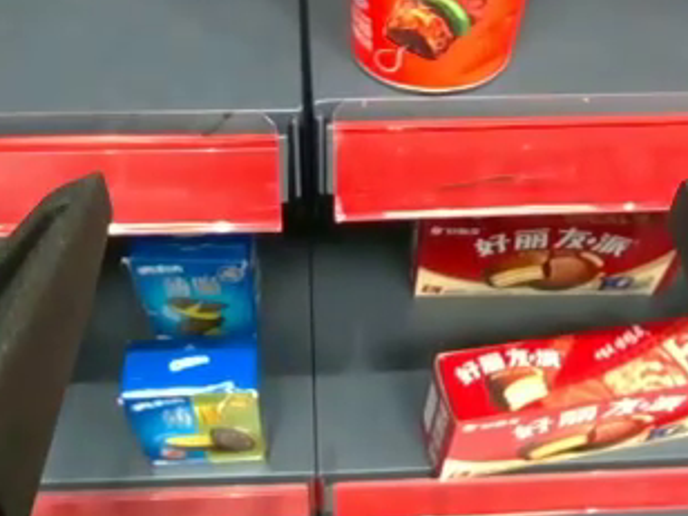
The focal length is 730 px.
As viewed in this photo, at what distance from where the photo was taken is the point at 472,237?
581mm

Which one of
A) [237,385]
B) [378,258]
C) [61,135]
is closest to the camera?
[61,135]

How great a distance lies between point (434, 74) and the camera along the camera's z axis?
273mm

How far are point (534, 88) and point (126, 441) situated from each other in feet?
1.378

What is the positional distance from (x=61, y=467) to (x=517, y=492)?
34.3 centimetres

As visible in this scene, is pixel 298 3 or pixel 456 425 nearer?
pixel 298 3

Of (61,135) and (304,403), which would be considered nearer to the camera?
(61,135)

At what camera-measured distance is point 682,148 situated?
28.2 cm

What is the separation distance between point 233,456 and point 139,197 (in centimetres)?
31.5

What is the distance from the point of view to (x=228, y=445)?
20.99 inches

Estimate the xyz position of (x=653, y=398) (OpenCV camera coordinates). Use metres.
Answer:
(0.214, 0.097, 0.506)

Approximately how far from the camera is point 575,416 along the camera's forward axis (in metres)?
0.506

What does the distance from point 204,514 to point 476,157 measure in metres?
0.394

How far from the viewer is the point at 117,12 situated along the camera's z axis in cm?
30.7

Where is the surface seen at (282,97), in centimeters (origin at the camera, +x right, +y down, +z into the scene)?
(-2.3, -6.2, 27.8)

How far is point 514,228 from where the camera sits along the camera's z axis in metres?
0.571

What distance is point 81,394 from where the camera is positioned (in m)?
0.581

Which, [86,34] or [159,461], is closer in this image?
[86,34]

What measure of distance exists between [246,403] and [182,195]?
9.54 inches

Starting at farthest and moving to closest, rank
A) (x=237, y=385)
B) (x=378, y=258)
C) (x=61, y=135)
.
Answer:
(x=378, y=258) → (x=237, y=385) → (x=61, y=135)

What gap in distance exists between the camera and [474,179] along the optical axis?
0.934 feet

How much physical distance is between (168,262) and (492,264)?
0.865 feet

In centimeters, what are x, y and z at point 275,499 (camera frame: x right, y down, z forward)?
(-5.1, 18.2, 55.8)
